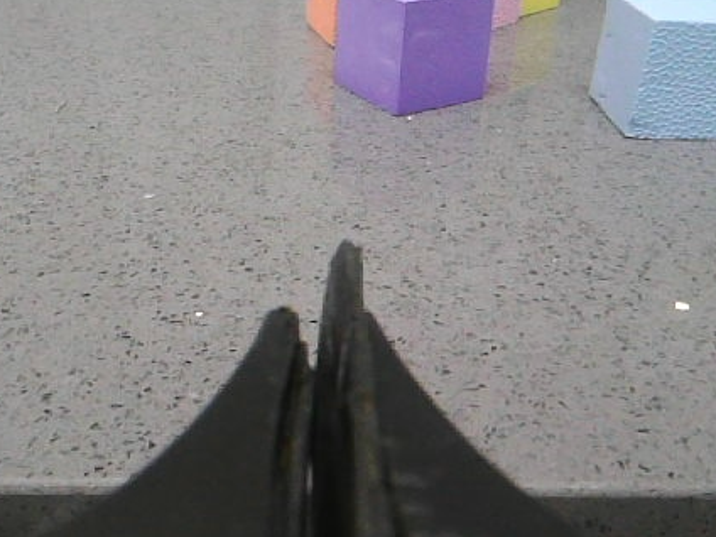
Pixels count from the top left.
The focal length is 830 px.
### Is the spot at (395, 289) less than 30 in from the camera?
Yes

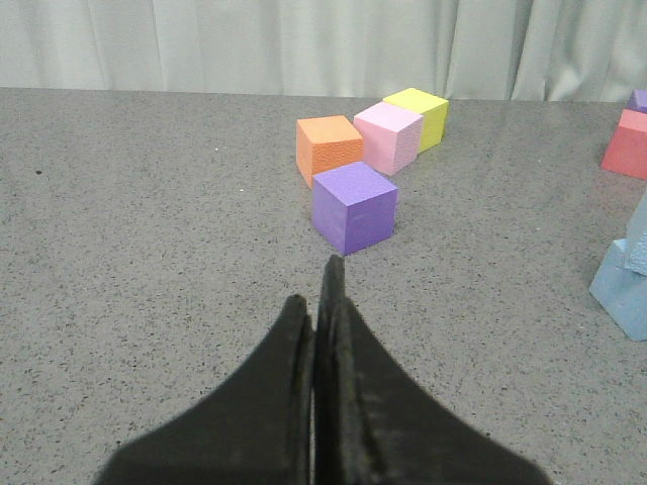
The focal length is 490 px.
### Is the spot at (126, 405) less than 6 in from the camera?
No

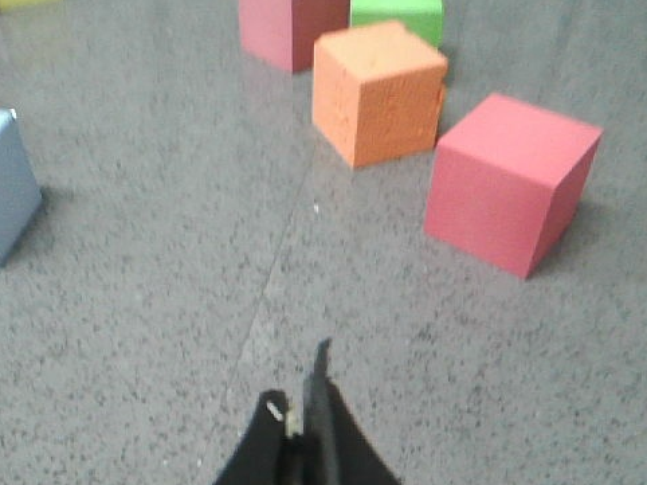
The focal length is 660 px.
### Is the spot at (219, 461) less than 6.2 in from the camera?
No

